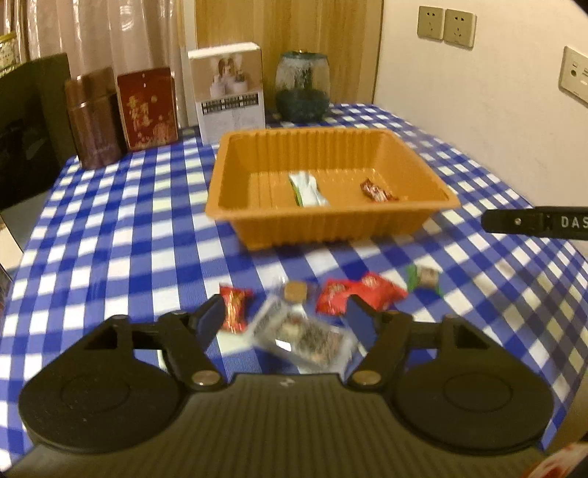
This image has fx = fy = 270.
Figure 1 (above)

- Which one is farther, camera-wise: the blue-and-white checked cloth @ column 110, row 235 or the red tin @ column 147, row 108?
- the red tin
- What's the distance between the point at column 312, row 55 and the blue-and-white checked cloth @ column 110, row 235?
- 51.2 cm
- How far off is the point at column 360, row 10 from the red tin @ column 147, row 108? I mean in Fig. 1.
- 59.7 cm
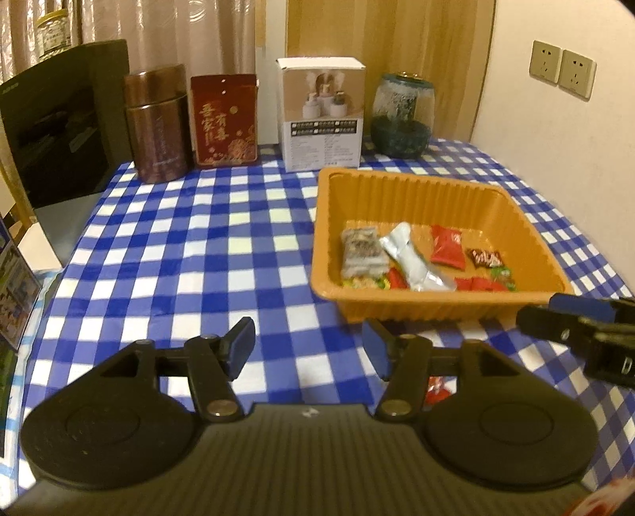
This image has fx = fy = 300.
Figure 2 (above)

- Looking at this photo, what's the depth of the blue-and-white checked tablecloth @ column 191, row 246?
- 33.7 cm
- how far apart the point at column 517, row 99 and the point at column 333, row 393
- 71.4 cm
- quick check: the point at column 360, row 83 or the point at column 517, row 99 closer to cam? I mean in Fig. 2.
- the point at column 360, row 83
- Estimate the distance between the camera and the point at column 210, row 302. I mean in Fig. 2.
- 27.8 cm
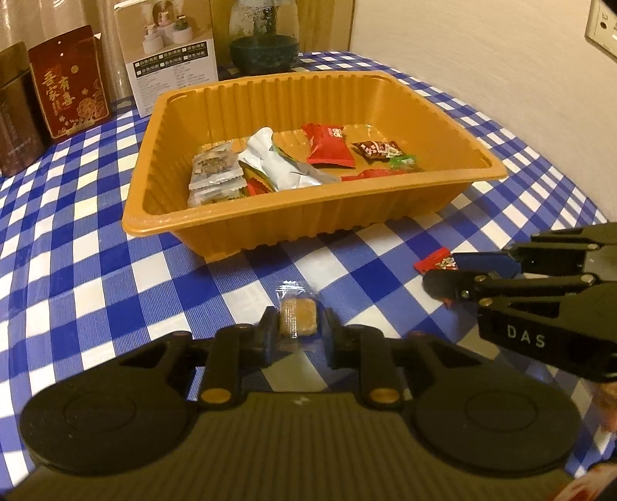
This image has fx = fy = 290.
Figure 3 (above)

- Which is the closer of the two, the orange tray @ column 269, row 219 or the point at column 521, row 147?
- the orange tray @ column 269, row 219
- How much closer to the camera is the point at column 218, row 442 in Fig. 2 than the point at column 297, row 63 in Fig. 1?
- 44.8 cm
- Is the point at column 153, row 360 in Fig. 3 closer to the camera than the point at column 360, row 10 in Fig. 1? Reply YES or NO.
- YES
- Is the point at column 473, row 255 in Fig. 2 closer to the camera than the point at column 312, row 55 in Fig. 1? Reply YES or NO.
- YES
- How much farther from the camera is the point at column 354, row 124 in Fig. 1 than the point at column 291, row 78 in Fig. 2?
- 21.8 cm
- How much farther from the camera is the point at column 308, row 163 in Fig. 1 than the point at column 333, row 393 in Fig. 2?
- 20.2 cm
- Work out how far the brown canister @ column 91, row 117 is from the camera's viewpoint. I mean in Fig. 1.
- 38.0 cm
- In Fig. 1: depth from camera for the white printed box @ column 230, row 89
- 45.4 cm
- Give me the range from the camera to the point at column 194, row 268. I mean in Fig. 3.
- 19.3 cm
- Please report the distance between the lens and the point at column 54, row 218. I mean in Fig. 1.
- 32.5 cm
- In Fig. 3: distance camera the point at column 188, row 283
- 18.5 cm
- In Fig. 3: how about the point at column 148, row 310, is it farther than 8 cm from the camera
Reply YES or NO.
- YES
